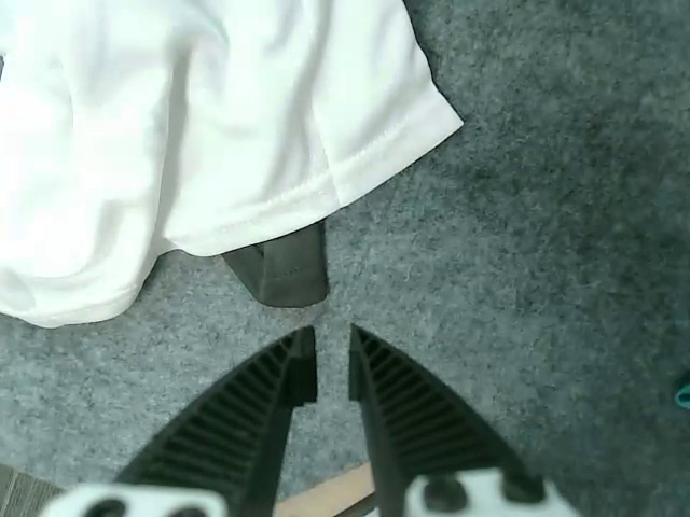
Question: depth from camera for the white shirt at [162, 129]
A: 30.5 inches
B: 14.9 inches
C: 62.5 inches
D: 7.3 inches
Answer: D: 7.3 inches

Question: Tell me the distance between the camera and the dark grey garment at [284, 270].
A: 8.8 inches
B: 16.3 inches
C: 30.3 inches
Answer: A: 8.8 inches

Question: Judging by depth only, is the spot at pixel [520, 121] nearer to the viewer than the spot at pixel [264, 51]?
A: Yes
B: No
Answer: B: No

